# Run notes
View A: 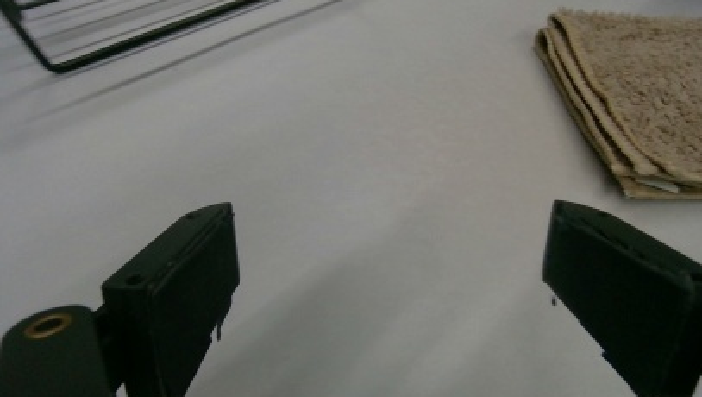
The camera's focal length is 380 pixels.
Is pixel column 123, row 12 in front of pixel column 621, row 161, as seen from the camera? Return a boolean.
False
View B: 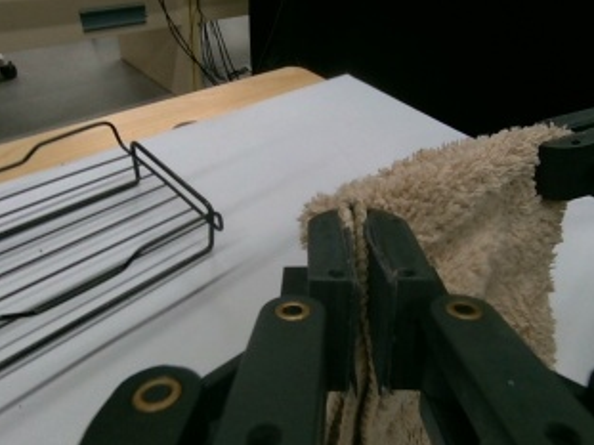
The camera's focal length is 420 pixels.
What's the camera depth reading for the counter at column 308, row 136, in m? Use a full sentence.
The distance from the camera to the counter at column 308, row 136 is 0.468 m.
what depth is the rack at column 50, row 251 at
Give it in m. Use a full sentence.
Measured from the camera, the rack at column 50, row 251 is 0.309 m away.
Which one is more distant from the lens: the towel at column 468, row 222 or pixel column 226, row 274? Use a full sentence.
Of the towel at column 468, row 222 and pixel column 226, row 274, the more remote from the camera is pixel column 226, row 274.
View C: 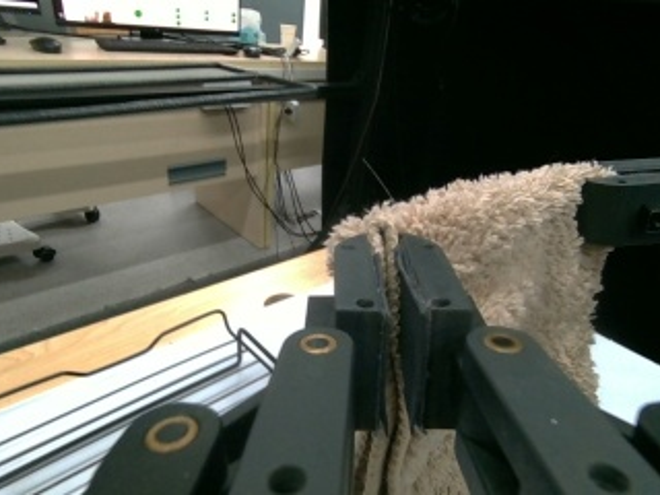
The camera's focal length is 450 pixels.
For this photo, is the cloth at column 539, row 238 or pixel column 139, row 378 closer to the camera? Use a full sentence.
Comparing the cloth at column 539, row 238 and pixel column 139, row 378, the smaller distance from the camera belongs to the cloth at column 539, row 238.
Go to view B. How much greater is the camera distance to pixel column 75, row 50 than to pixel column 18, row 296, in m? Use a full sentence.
The depth of pixel column 75, row 50 exceeds that of pixel column 18, row 296 by 1.719 m.
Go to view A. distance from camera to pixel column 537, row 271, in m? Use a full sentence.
The camera sees pixel column 537, row 271 at a depth of 0.152 m.
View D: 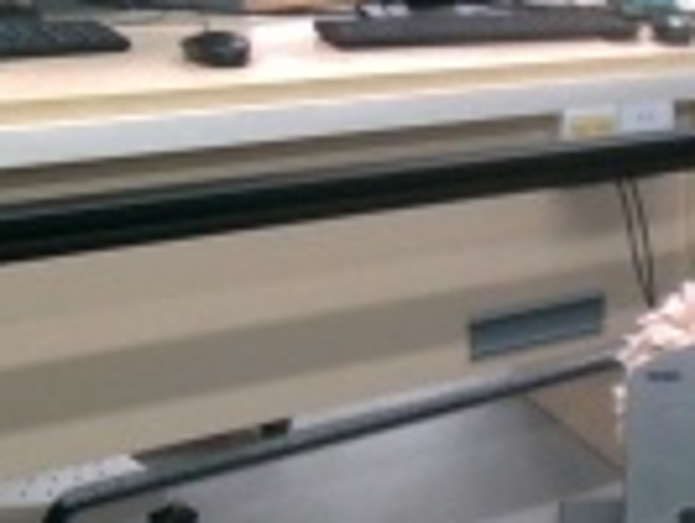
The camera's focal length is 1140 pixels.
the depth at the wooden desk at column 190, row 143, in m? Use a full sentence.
The range from the camera to the wooden desk at column 190, row 143 is 1.293 m.
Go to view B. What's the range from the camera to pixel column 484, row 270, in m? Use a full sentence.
Pixel column 484, row 270 has a depth from the camera of 0.134 m.
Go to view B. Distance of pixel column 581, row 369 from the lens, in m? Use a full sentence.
In camera coordinates, pixel column 581, row 369 has a depth of 0.277 m.
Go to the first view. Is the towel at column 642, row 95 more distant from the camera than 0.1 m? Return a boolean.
True
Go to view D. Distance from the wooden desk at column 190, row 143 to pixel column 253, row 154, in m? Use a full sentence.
distance from pixel column 253, row 154 to the wooden desk at column 190, row 143 is roughly 0.074 m
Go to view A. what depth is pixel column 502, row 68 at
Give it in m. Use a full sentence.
Looking through the camera, pixel column 502, row 68 is about 0.224 m away.
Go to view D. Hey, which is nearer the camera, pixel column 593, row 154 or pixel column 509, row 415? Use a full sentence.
When pixel column 593, row 154 and pixel column 509, row 415 are compared by distance to the camera, the closer is pixel column 593, row 154.
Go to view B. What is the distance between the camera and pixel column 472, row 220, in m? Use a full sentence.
From where the picture was taken, pixel column 472, row 220 is about 0.134 m away.
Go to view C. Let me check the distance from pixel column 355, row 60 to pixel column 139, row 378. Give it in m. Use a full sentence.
A straight line from pixel column 355, row 60 to pixel column 139, row 378 would be 1.249 m long.
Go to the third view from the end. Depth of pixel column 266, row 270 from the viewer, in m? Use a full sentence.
The depth of pixel column 266, row 270 is 0.316 m.
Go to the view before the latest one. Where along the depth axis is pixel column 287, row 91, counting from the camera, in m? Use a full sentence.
The range from the camera to pixel column 287, row 91 is 1.255 m.
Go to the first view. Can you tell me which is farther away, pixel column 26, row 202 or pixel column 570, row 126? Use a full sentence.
Depth comparison of pixel column 26, row 202 and pixel column 570, row 126: the farther is pixel column 570, row 126.
